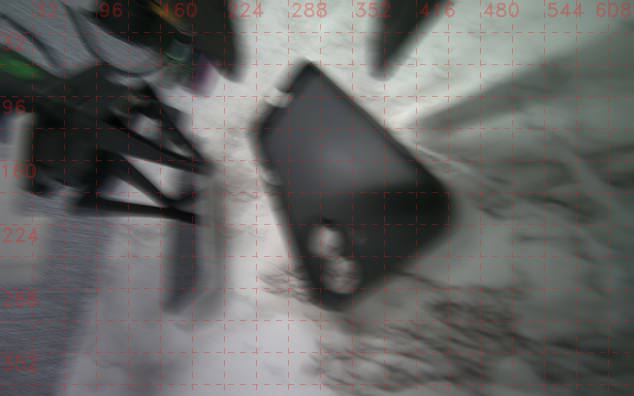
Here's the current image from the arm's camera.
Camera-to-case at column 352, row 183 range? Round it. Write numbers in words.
Five inches.
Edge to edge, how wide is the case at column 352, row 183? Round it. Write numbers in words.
Three inches.
